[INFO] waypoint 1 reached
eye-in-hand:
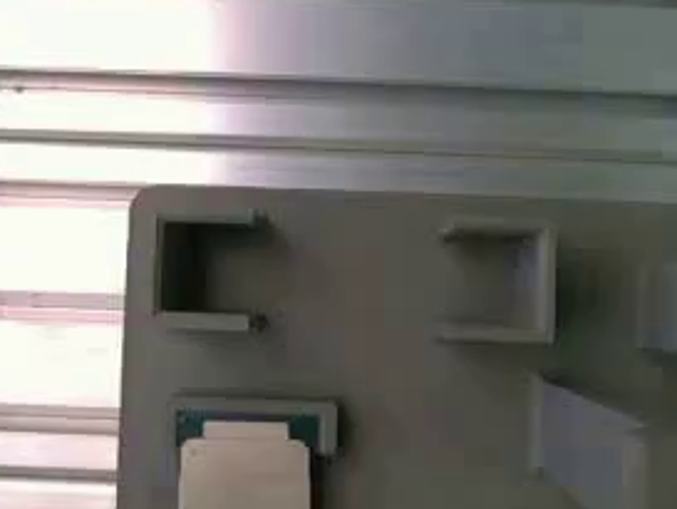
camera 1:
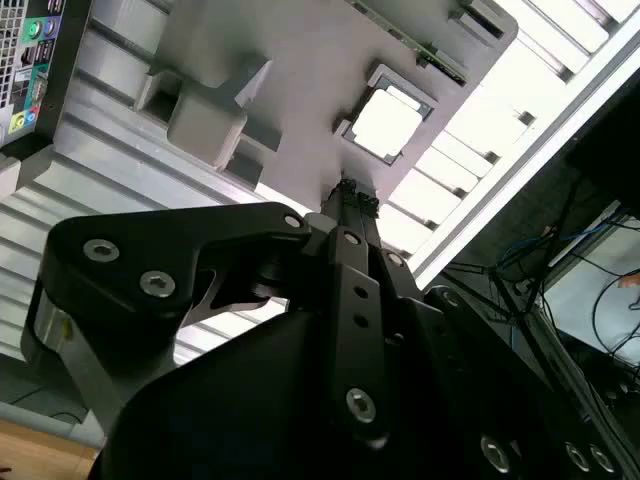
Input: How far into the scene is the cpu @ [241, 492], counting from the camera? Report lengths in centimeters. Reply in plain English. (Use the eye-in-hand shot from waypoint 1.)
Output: Looks like 32.4 cm.
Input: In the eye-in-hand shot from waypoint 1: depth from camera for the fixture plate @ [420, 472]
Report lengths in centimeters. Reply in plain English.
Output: Estimated at 33.8 cm.
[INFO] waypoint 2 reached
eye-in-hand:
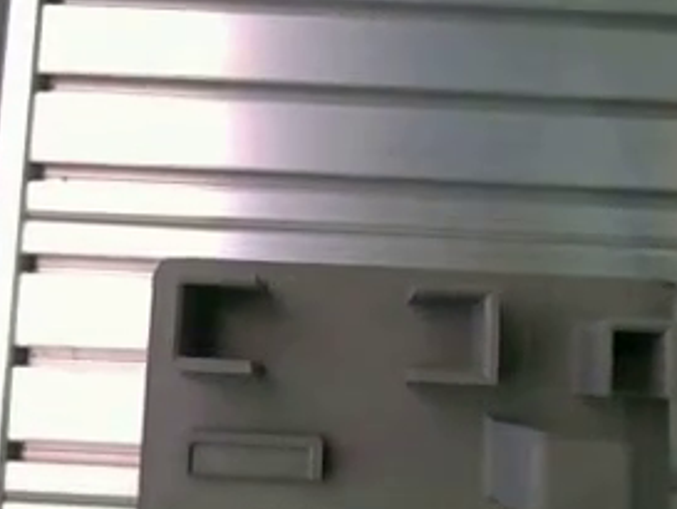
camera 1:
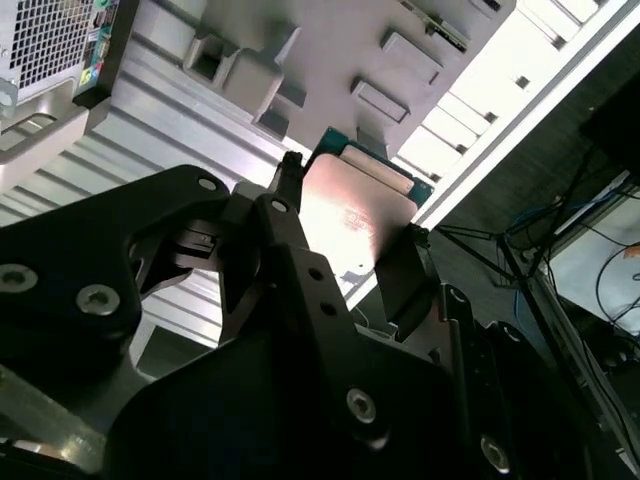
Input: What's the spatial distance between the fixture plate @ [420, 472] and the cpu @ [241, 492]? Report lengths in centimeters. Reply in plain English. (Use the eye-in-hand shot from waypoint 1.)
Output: Looks like 6.2 cm.
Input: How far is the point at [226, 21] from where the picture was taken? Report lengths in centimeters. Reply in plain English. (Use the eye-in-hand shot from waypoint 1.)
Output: The camera is 35.1 cm from the point at [226, 21].
